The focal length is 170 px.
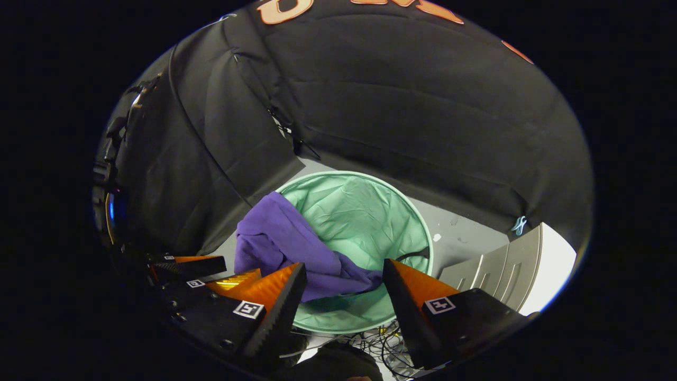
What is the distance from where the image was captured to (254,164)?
2.959ft

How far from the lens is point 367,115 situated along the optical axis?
65.5 centimetres

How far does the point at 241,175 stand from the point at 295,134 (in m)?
0.45

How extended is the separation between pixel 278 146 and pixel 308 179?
2.194 ft

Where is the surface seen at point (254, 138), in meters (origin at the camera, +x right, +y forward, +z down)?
(-0.484, 0.829, -0.359)

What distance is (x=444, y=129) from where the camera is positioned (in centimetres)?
52.2

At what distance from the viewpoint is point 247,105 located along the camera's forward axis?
69.7 centimetres

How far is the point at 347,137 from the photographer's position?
32.47 inches

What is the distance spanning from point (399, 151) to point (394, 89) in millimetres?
342

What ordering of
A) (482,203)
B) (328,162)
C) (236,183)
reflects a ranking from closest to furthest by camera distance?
(482,203) → (236,183) → (328,162)

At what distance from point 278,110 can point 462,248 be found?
1.36 m

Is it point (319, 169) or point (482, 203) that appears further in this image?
point (319, 169)

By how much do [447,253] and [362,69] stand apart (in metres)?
1.02

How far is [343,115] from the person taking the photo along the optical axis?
2.343 feet

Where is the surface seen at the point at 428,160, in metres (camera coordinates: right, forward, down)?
(0.409, 0.691, -0.178)

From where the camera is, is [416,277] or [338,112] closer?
[416,277]

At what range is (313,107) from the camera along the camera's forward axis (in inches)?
29.39

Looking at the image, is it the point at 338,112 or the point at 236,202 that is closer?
the point at 338,112

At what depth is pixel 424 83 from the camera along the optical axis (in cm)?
40.3

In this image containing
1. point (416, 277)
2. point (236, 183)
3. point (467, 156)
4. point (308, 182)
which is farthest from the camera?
point (236, 183)

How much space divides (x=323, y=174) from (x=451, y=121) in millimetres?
522

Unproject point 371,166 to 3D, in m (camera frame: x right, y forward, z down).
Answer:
(0.176, 0.932, -0.181)

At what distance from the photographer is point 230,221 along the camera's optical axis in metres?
0.91
